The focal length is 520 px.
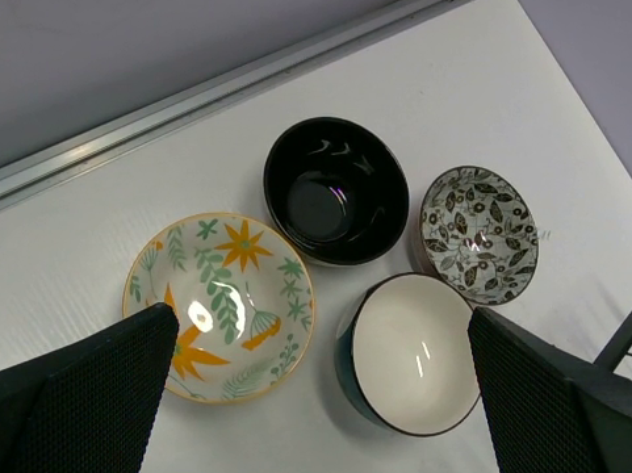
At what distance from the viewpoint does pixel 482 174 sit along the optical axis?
0.429 meters

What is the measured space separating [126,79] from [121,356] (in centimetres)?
31.9

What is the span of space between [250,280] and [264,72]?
0.631 ft

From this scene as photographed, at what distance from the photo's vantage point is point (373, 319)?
0.415 metres

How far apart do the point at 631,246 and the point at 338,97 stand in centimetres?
36.2

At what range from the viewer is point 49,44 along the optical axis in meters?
0.307

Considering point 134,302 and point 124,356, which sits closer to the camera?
point 124,356

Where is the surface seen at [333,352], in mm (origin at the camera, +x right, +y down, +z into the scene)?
(14, 91, 398)

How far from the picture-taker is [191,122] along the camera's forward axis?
0.413m

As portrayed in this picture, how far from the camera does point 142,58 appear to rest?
37.4 centimetres

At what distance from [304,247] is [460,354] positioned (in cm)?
14.8

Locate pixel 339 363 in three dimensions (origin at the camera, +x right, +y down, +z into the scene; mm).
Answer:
(17, 88, 354)

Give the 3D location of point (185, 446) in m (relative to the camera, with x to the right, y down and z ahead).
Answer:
(-0.088, 0.142, 0.347)

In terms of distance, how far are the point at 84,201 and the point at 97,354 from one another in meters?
0.293

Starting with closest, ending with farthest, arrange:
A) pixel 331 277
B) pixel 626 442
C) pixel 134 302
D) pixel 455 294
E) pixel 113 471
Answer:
1. pixel 626 442
2. pixel 113 471
3. pixel 134 302
4. pixel 455 294
5. pixel 331 277

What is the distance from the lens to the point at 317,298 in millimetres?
407

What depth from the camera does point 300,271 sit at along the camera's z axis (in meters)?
0.348

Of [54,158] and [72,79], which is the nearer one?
[72,79]

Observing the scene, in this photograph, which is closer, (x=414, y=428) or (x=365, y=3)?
(x=414, y=428)

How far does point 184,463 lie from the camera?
13.53 inches

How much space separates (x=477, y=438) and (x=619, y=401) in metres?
0.385

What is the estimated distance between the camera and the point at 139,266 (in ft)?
1.037

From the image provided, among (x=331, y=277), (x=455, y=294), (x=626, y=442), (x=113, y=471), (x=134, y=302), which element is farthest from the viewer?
(x=331, y=277)
